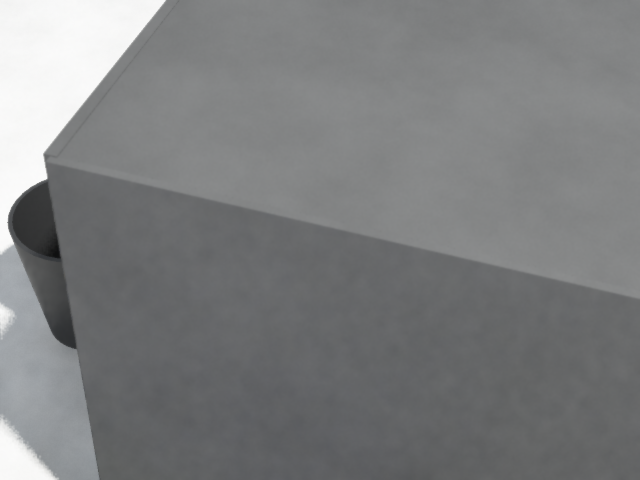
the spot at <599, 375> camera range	341 mm.
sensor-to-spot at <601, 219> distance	340 mm.
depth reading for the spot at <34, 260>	563 mm.
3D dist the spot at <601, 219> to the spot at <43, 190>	397 mm.
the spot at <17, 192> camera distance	747 mm.
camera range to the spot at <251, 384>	400 mm.
